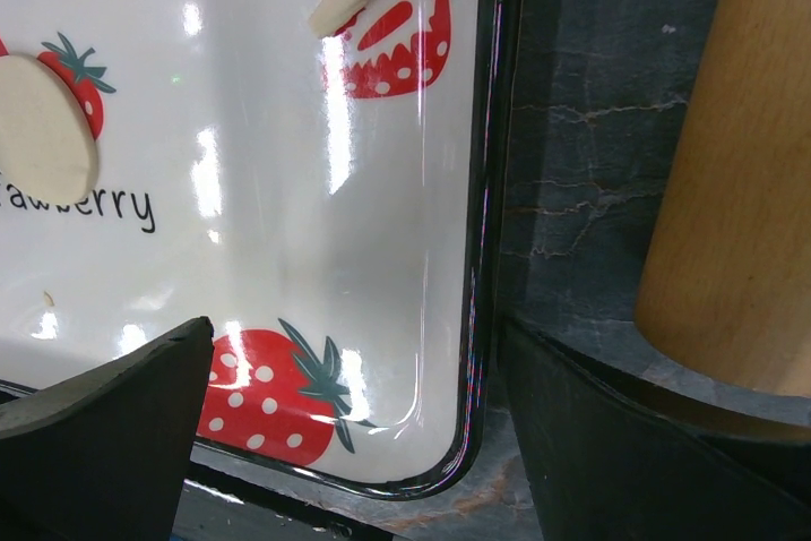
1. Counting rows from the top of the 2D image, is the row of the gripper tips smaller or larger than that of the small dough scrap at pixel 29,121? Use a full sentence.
The row number is larger for the gripper tips.
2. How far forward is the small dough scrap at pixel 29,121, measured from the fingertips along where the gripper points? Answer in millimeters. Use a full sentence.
Measured along the approach axis, the fingertips are short of the small dough scrap at pixel 29,121 by 73 millimetres.
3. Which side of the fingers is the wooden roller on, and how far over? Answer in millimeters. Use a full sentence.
Seen from the wrist camera, the wooden roller is offset from the fingertips by 71 millimetres right.
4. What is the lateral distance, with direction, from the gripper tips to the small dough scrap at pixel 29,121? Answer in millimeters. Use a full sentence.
Measured sideways from the fingers, the position of the small dough scrap at pixel 29,121 is 119 millimetres left.
